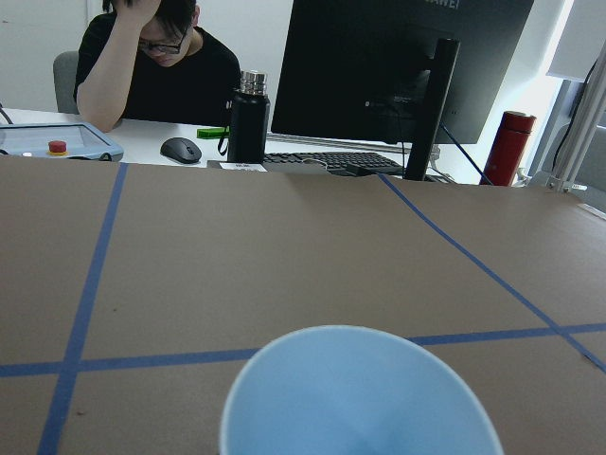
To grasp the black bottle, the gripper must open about 67 millimetres.
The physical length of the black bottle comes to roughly 163 millimetres.
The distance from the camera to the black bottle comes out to 776 millimetres.
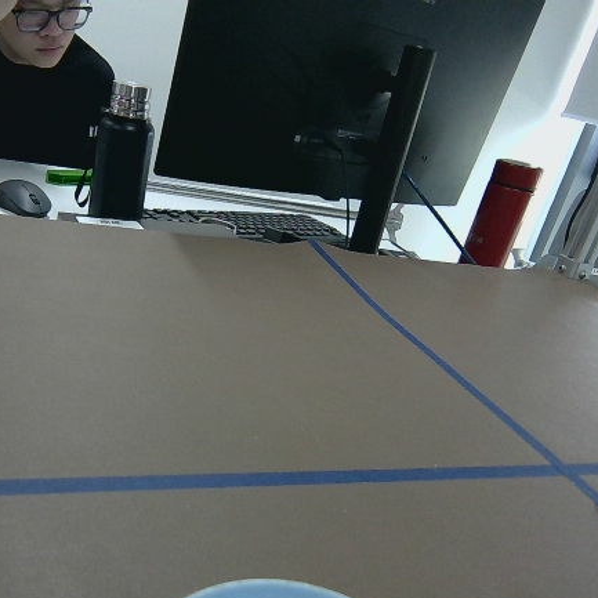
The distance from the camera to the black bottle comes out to 773 millimetres.
